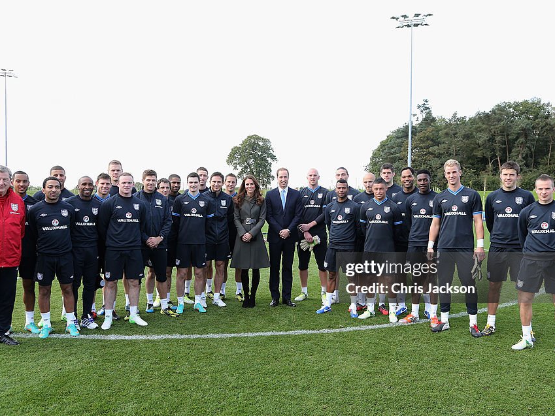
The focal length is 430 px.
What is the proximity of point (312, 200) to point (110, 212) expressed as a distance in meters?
2.95

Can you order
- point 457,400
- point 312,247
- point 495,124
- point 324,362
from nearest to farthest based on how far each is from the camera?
point 457,400 < point 324,362 < point 312,247 < point 495,124

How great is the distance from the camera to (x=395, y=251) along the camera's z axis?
19.3 feet

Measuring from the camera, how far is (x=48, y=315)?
4965 millimetres

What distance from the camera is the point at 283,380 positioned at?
3.70 metres

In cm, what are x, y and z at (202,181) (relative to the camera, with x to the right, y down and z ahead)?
(-115, -40, 658)

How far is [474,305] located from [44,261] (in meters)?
4.99

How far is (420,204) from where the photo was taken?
18.1 ft

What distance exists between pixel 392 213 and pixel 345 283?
1736 mm

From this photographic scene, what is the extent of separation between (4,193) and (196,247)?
245 cm

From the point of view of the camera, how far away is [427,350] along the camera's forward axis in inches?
176

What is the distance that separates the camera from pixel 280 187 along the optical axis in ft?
21.7

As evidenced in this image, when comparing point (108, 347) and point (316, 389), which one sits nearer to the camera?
point (316, 389)

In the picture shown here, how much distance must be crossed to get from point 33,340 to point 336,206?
4097 mm

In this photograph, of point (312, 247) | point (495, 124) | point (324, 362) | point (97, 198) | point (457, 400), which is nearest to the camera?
point (457, 400)

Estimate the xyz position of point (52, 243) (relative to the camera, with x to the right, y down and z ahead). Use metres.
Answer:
(-2.53, 0.40, 4.78)

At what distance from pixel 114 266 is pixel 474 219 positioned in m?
4.31

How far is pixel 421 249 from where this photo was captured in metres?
5.50

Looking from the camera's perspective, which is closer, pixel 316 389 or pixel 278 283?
pixel 316 389

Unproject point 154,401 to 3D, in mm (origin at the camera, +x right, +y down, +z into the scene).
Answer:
(-956, 1509, 3309)

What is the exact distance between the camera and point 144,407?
323 cm

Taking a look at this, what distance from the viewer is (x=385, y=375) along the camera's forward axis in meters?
3.82

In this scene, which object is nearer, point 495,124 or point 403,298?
point 403,298
